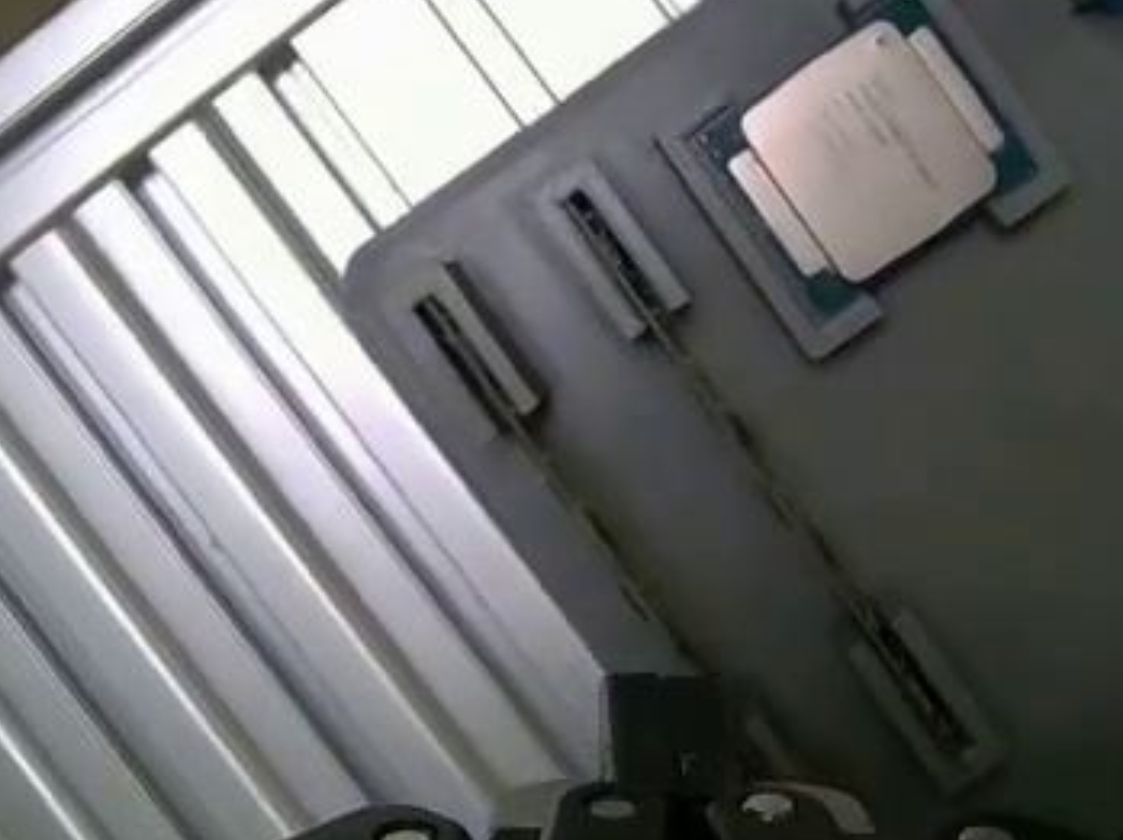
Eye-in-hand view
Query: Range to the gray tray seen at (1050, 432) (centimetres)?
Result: That's 26.7 centimetres.
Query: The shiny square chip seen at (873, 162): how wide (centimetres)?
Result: The shiny square chip seen at (873, 162): about 4.3 centimetres.
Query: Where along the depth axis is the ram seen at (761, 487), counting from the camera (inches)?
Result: The depth is 10.6 inches.
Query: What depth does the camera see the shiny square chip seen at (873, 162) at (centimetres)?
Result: Around 25.3 centimetres.
